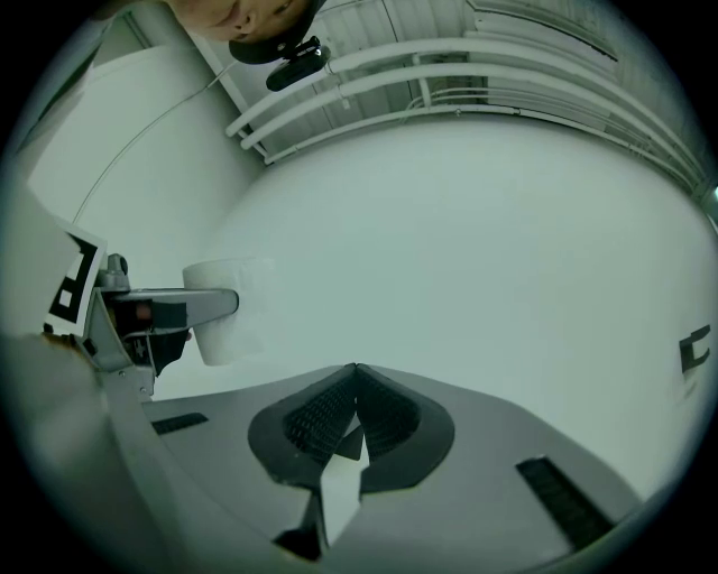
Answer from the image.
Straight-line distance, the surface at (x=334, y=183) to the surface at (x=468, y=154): 54.6 centimetres.
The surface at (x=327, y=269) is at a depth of 40.2 centimetres.
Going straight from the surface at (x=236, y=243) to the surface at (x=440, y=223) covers 79.8 centimetres.
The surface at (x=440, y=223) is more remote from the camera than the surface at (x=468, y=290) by 9.0 centimetres.
